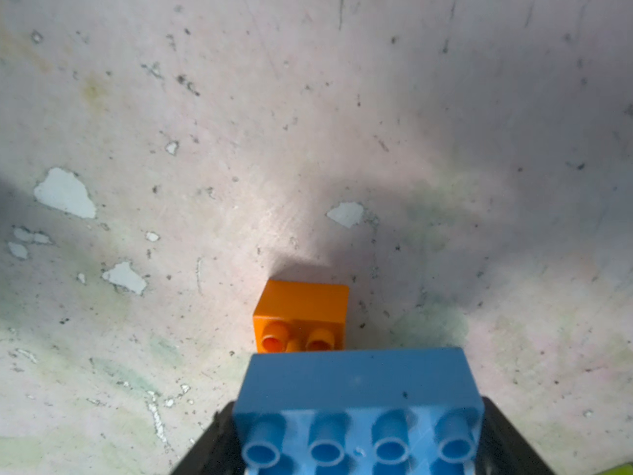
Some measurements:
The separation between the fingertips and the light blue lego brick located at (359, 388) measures 17 millimeters.
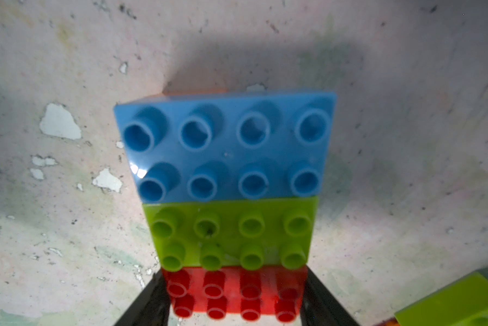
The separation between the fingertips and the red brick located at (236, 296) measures 14 millimeters.
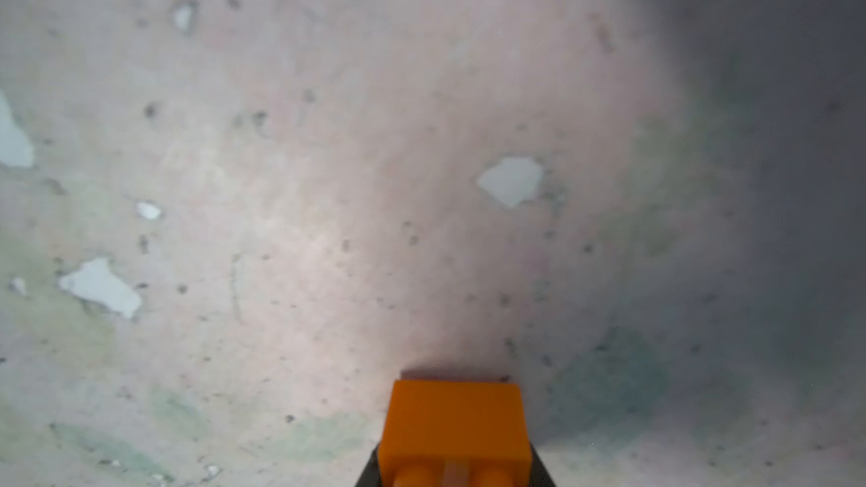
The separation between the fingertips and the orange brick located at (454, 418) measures 25 millimeters.
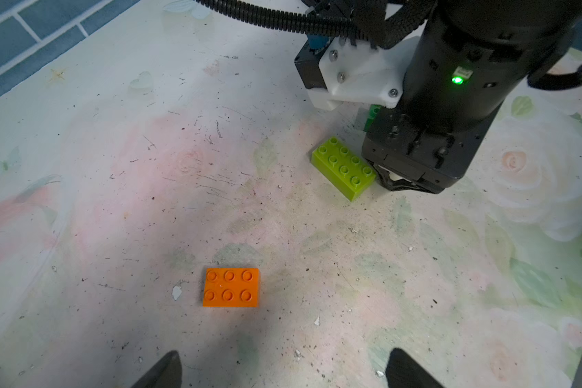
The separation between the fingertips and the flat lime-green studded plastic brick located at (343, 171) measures 178 millimeters.
